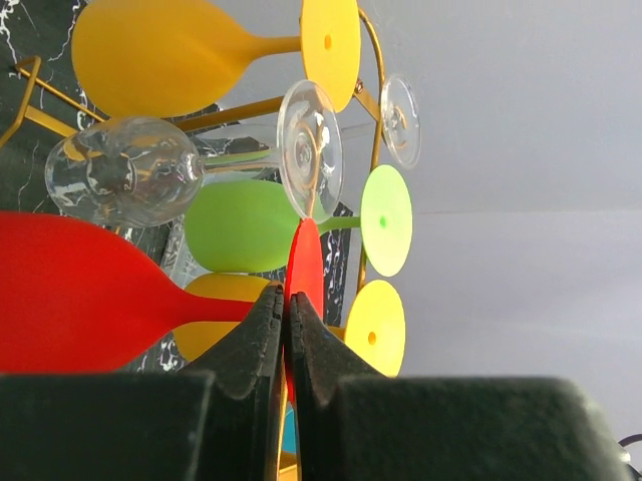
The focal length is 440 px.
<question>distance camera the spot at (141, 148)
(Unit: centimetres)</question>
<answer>23.8</answer>
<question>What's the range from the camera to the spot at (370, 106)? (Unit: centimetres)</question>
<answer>28.6</answer>
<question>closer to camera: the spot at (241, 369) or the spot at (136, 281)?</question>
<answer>spot at (241, 369)</answer>
